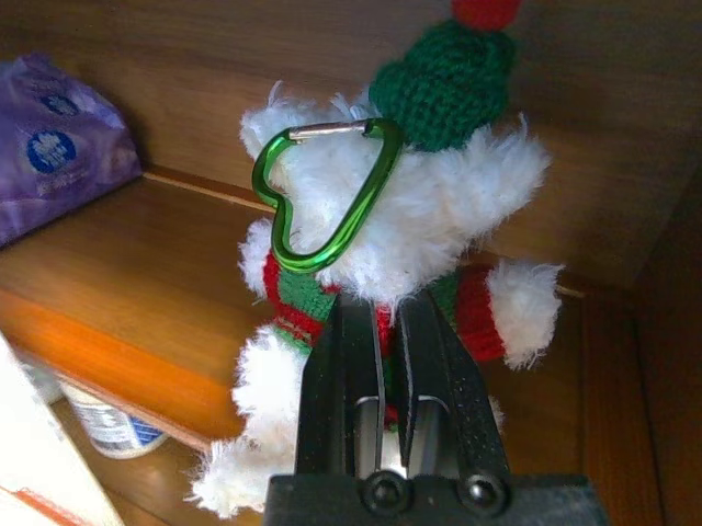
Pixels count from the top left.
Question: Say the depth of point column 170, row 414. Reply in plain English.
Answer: 6.4 inches or so.

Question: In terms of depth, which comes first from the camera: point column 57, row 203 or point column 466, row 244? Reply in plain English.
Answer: Should be point column 466, row 244.

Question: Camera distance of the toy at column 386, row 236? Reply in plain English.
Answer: I'd say 3.7 inches.

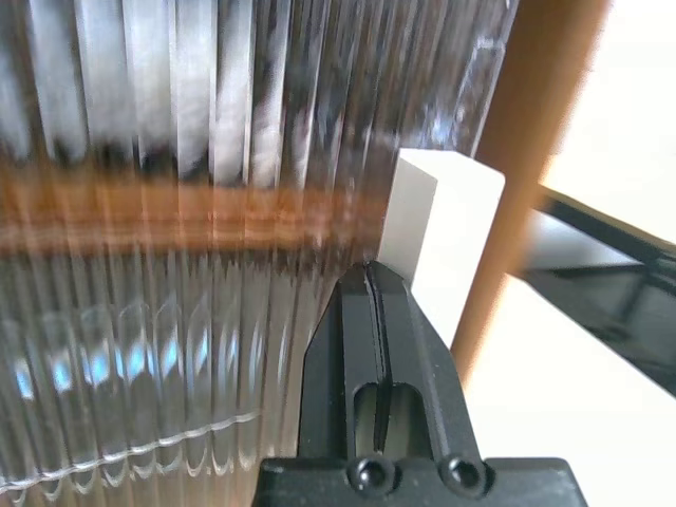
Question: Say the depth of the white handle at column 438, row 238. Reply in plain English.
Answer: 3.8 inches or so.

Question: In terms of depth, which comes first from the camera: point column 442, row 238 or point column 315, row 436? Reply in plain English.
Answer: Should be point column 315, row 436.

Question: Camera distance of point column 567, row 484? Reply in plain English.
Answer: I'd say 2.7 inches.

